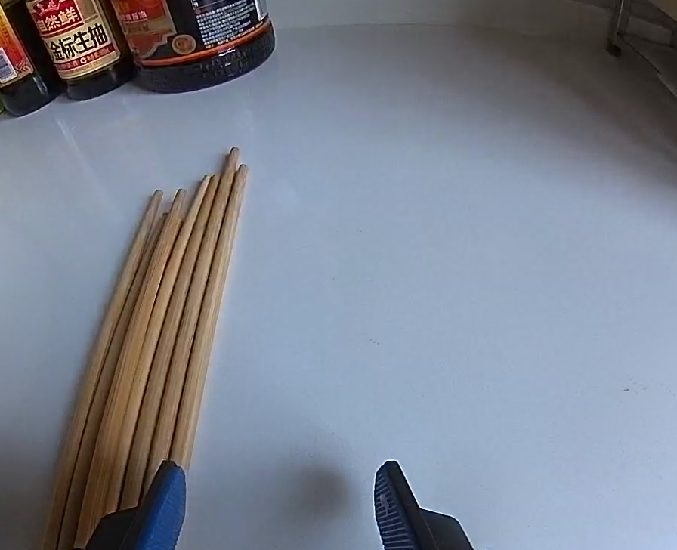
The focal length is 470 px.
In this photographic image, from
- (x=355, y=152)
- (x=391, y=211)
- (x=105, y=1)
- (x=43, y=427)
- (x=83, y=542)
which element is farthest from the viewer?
(x=105, y=1)

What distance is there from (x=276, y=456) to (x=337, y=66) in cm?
25.3

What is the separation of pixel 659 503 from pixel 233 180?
0.22 meters

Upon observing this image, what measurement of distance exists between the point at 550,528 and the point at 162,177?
0.757ft

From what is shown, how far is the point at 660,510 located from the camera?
11.5 centimetres

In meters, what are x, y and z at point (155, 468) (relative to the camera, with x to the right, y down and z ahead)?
(-0.058, 0.060, 0.129)

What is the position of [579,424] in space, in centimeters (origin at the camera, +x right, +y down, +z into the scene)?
(8.4, 4.6, 13.7)

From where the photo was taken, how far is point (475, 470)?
5.12 inches

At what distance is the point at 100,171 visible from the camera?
0.24 m

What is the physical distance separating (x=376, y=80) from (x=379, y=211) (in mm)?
123

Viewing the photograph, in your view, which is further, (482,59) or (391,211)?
(482,59)

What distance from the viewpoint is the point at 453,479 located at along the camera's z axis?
12.8 cm

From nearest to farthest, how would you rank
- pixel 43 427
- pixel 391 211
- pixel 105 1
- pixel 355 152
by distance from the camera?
pixel 43 427 → pixel 391 211 → pixel 355 152 → pixel 105 1

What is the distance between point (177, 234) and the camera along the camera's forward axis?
7.60 inches

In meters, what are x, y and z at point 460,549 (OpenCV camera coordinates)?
(0.025, 0.051, 0.076)

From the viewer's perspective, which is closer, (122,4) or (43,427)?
(43,427)

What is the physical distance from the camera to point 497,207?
200 millimetres

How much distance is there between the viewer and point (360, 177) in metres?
0.21

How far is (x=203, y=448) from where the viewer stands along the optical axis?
13.7cm

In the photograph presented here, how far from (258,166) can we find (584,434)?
184mm

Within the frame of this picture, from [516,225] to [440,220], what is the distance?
1.34 inches

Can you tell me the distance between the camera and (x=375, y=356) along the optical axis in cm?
15.6

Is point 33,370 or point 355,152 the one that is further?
point 355,152
